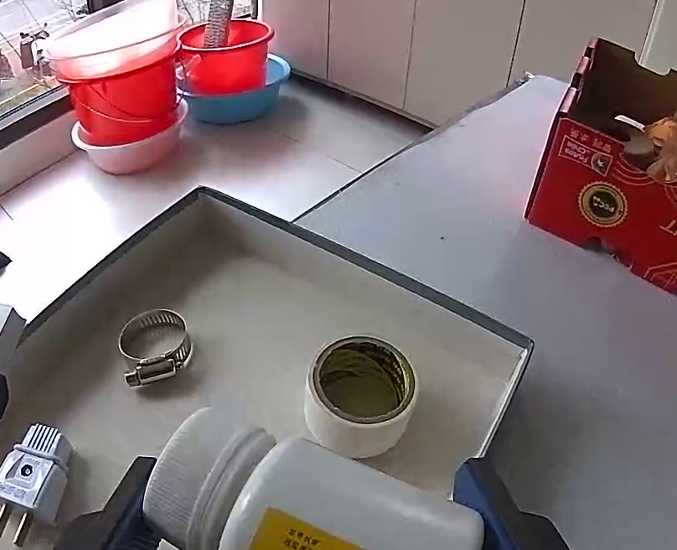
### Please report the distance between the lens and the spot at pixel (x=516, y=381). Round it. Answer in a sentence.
Looking through the camera, the spot at pixel (x=516, y=381) is about 21 cm away.

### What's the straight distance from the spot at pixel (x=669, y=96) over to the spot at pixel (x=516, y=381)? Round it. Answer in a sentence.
In the real scene, the spot at pixel (x=669, y=96) and the spot at pixel (x=516, y=381) are separated by 40 cm, point to point.

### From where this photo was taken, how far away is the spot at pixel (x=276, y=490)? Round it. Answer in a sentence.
The spot at pixel (x=276, y=490) is at a depth of 8 cm.

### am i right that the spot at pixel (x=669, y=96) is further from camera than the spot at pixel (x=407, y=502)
yes

